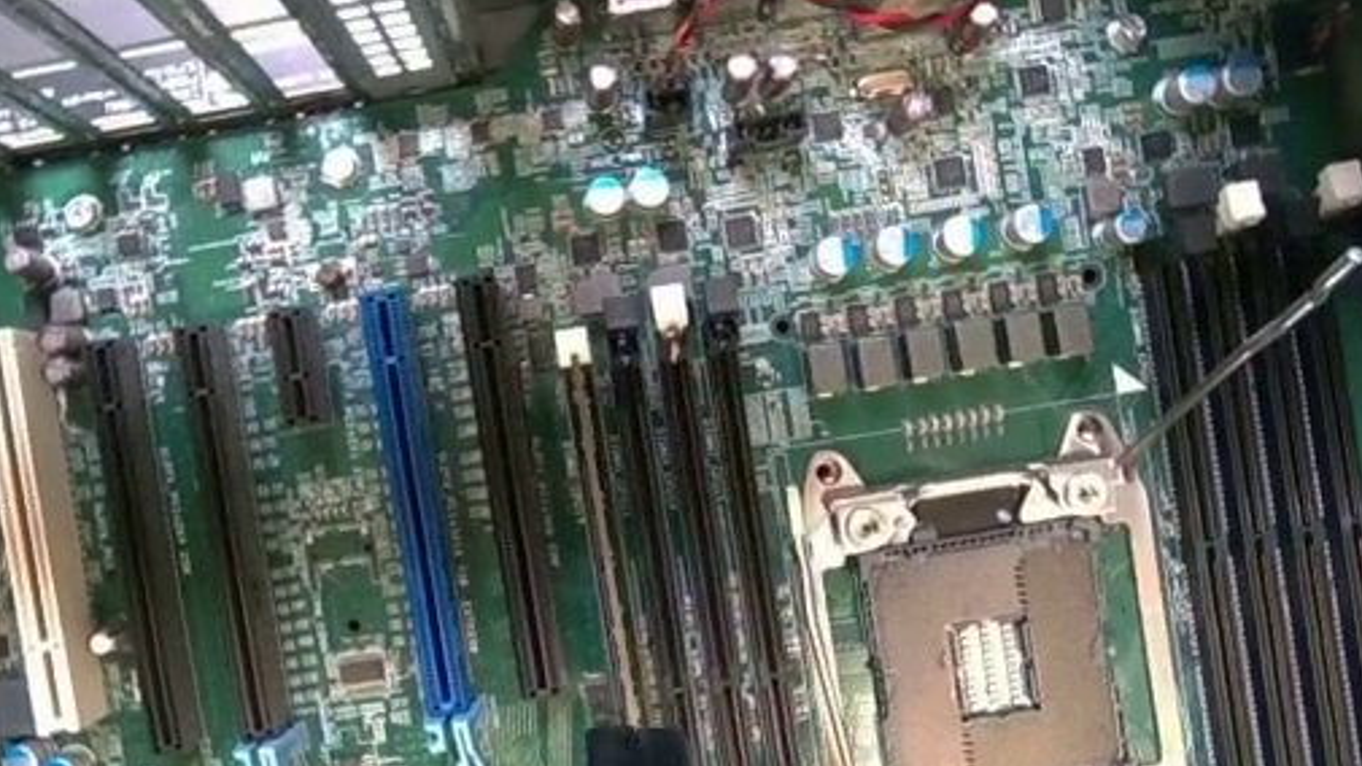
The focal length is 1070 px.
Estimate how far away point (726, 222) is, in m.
0.23
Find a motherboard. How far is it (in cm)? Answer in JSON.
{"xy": [368, 583], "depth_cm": 23.4}
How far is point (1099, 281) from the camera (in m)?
0.23
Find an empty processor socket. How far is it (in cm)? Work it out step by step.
Position in the image: (991, 667)
Edge pixels: (882, 683), (1104, 654)
Size in pixels = sqrt((1104 - 882)^2 + (683 - 654)^2) = 224 px
True size: about 4.8 cm
Depth = focal length * true size / size in pixels = 1070 * 4.8 / 224 = 22.9 cm
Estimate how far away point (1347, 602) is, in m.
0.22
